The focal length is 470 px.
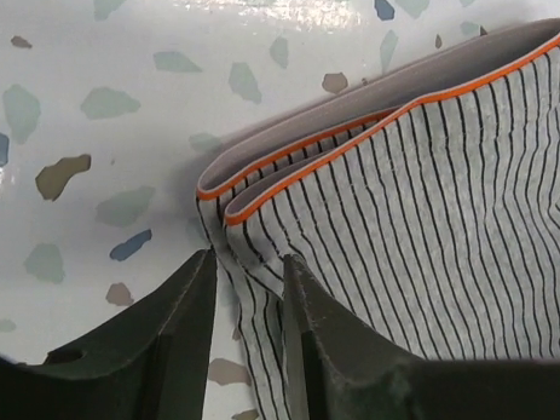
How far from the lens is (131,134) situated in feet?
0.495

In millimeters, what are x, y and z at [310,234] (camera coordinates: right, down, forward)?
(11, 9, 176)

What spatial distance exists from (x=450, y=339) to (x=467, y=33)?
0.141 metres

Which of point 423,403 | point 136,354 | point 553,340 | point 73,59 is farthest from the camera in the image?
point 553,340

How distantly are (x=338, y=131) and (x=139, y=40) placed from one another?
0.075 meters

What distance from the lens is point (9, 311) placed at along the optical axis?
15.8cm

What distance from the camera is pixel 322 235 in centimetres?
17.9

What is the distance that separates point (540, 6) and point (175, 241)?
176 millimetres

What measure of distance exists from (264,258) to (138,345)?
0.297ft

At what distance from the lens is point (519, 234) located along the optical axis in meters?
0.223

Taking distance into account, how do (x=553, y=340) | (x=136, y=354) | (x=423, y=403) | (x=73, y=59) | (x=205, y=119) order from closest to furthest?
(x=423, y=403), (x=136, y=354), (x=73, y=59), (x=205, y=119), (x=553, y=340)

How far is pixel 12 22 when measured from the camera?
128 mm

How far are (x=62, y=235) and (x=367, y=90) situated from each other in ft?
0.390

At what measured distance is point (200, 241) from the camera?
17.4 centimetres

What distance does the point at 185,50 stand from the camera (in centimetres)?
14.7

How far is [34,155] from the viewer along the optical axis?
0.143m

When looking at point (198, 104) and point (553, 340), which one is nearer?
point (198, 104)

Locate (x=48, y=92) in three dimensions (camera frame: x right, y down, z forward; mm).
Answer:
(-69, -35, 138)

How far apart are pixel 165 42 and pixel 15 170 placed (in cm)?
6.0

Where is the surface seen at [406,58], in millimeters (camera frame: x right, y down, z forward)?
(49, -58, 177)

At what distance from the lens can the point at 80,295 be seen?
16.5 centimetres

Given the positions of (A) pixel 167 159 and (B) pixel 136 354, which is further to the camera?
(A) pixel 167 159

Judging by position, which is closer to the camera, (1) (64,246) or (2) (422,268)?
(1) (64,246)
